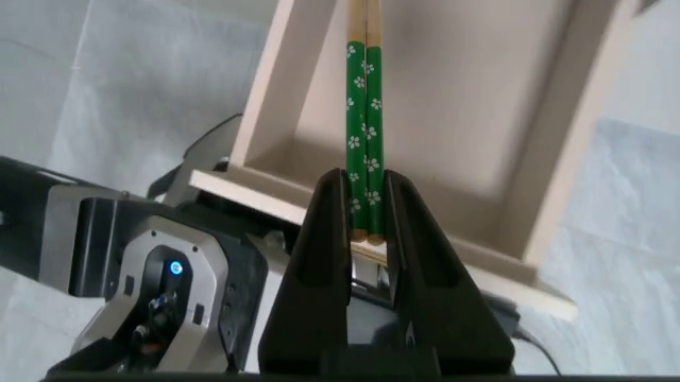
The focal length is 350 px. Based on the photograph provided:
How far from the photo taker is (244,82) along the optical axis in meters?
0.939

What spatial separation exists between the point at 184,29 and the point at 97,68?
32.3cm

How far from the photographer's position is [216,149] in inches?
28.59

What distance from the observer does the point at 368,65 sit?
0.458 feet

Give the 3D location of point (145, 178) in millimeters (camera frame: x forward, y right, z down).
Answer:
(1060, -592, -34)

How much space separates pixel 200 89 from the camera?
974 millimetres

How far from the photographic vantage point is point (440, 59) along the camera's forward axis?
49.3 cm

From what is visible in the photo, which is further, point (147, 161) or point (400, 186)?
point (147, 161)

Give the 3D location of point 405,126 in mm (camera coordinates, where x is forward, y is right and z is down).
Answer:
(503, 97, -92)

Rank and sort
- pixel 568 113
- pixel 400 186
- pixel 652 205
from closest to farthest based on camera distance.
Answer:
pixel 400 186, pixel 568 113, pixel 652 205

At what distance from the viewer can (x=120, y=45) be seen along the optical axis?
3.329 ft

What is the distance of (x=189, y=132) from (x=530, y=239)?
3.040ft

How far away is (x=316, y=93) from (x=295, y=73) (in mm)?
69

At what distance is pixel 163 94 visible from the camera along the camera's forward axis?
1.005 meters

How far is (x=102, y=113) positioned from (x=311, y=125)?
87.4cm

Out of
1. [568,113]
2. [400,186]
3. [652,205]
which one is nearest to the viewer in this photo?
[400,186]

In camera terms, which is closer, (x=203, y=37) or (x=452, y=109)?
(x=452, y=109)

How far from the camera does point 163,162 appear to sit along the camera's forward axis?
1038mm

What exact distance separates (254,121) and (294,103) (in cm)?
10.5

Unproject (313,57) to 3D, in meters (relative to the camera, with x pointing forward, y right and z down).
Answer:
(0.510, -0.036, -0.195)

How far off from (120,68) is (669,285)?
1.550 m

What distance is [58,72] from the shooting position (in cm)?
101.4

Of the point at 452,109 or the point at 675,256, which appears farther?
the point at 675,256
